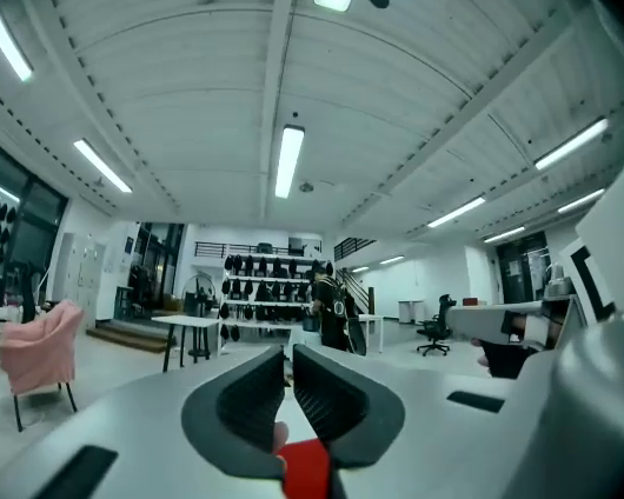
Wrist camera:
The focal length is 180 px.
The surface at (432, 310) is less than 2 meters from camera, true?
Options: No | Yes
No
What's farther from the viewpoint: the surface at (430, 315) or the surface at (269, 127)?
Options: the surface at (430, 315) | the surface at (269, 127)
the surface at (430, 315)
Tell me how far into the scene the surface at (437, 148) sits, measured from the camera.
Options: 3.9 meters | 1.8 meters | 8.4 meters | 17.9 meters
1.8 meters
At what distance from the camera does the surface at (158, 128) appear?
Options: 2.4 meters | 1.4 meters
1.4 meters
